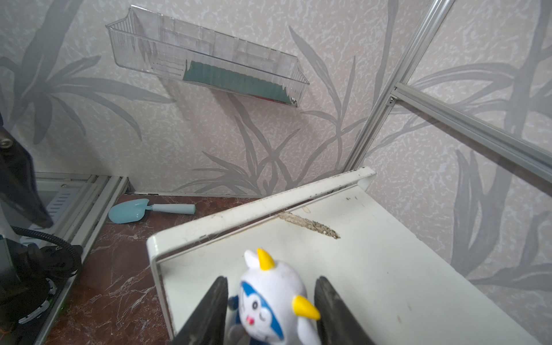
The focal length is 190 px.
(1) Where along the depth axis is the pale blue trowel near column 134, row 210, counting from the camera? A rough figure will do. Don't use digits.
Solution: Forty-nine centimetres
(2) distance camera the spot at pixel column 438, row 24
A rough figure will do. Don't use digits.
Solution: Forty-six centimetres
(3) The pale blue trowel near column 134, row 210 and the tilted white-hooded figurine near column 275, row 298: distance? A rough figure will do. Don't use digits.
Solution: Fifty-four centimetres
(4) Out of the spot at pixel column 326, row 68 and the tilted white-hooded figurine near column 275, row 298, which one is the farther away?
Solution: The spot at pixel column 326, row 68
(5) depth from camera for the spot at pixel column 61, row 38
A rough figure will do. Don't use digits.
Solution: Thirty-eight centimetres
